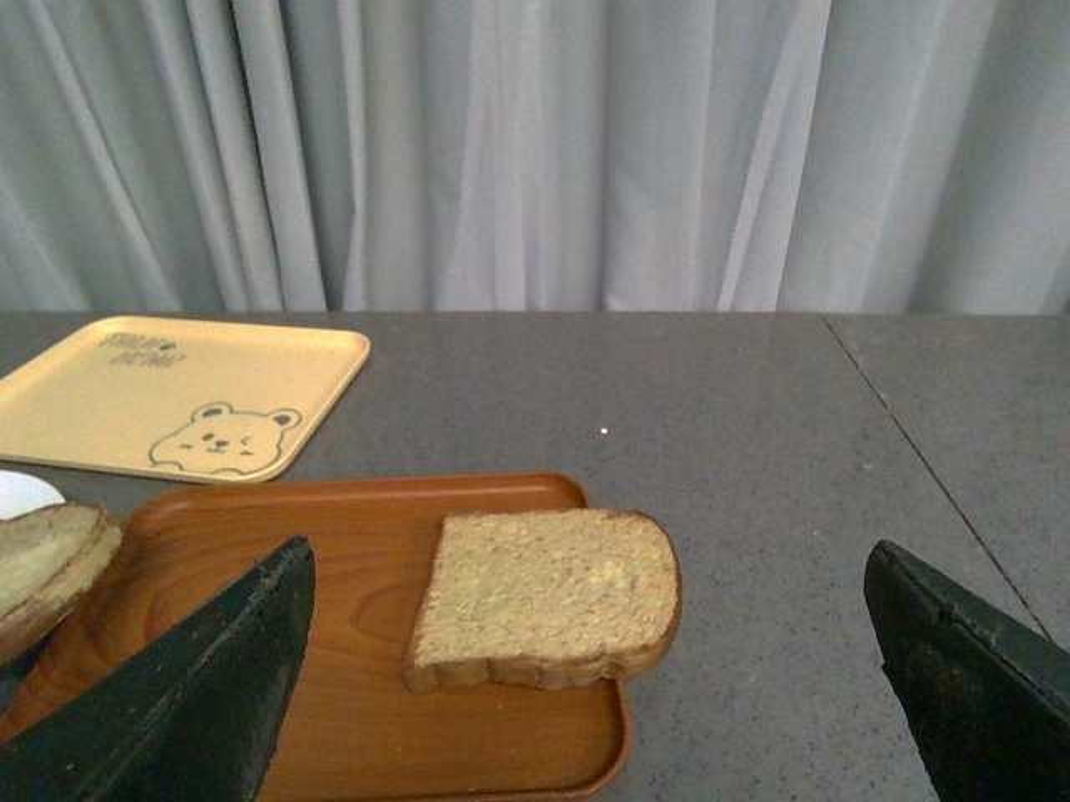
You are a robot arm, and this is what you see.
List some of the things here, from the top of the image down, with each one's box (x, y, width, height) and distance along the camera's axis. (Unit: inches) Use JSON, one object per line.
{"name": "white curtain", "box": [0, 0, 1070, 314], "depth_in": 24.4}
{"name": "brown tray", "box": [0, 316, 369, 167], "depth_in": 22.5}
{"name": "white plate", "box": [0, 471, 65, 49], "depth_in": 17.3}
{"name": "brown tray", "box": [0, 475, 630, 325], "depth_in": 12.8}
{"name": "bread slice", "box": [0, 503, 122, 162], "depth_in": 12.9}
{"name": "bread slice", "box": [403, 508, 279, 184], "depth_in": 14.3}

